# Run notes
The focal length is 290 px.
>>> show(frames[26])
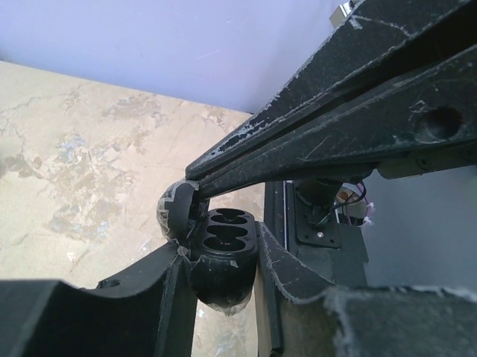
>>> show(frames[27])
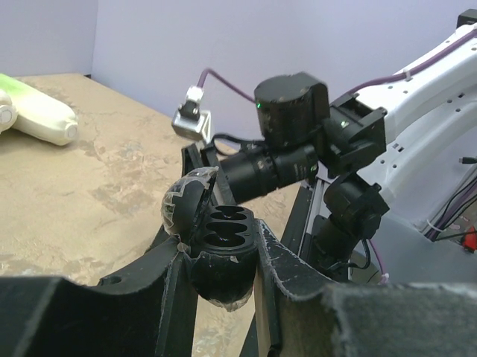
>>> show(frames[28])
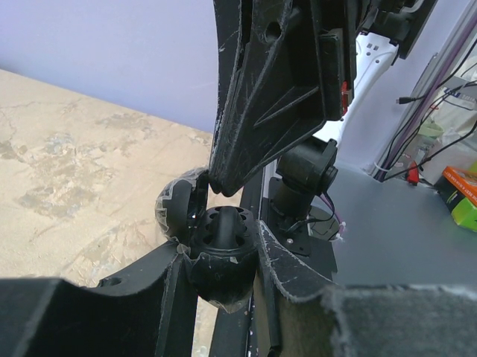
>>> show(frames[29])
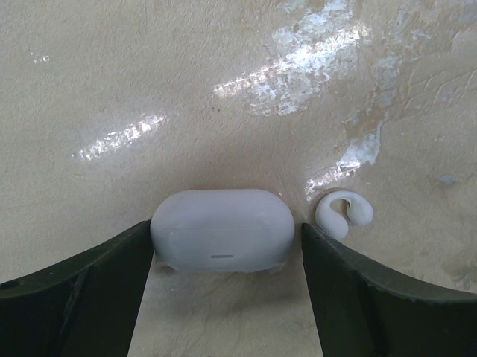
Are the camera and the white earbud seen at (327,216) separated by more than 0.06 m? Yes
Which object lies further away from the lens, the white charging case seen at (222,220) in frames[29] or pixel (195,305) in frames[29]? pixel (195,305) in frames[29]
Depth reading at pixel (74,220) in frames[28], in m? 0.381
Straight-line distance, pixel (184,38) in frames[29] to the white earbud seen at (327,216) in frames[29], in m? 0.109
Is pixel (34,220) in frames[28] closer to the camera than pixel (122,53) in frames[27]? Yes
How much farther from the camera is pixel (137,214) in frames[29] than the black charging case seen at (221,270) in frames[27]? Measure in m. 0.050
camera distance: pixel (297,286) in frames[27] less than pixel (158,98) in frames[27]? Yes
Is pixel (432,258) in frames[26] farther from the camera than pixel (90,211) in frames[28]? Yes
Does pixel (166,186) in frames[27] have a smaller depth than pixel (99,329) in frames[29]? No
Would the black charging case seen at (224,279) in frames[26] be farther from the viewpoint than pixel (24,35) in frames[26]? No
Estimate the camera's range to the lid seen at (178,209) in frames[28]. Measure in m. 0.096
